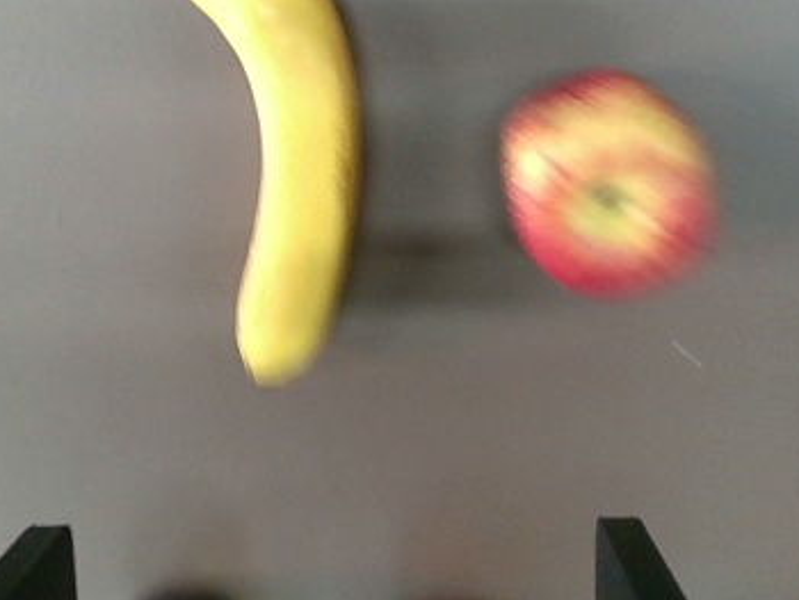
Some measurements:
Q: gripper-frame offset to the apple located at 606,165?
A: right by 3.0 in; up by 2.6 in; forward by 4.9 in
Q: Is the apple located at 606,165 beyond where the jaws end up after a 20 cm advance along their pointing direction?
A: nope
